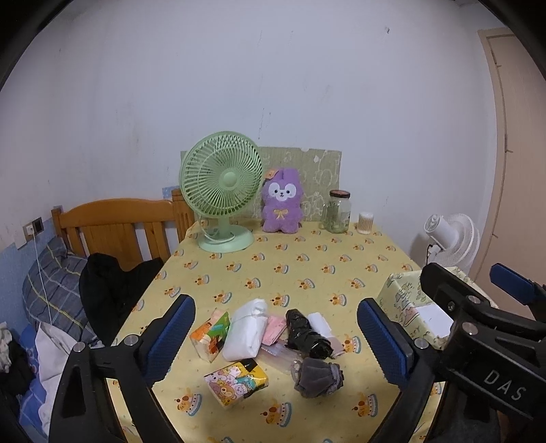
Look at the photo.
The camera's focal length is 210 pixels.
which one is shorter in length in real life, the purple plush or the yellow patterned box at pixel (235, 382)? the yellow patterned box
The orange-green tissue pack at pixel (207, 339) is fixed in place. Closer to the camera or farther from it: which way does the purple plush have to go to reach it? closer
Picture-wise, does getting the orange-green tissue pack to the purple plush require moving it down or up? up
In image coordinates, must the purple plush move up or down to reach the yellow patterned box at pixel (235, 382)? down
